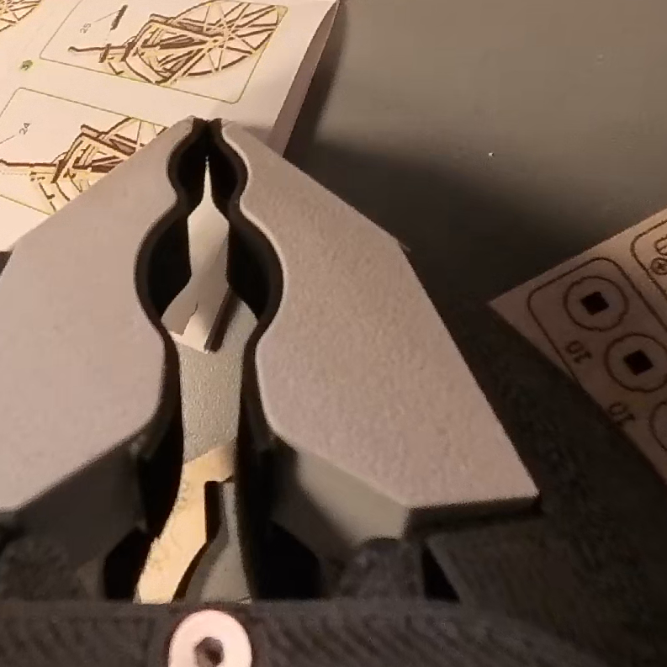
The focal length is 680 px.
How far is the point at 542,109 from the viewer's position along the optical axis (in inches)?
5.36

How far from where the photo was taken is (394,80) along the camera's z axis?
14.6cm

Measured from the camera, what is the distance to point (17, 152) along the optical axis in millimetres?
157

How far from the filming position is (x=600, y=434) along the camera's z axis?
81mm

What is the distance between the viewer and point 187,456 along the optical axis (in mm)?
151

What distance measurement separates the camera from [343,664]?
0.186ft
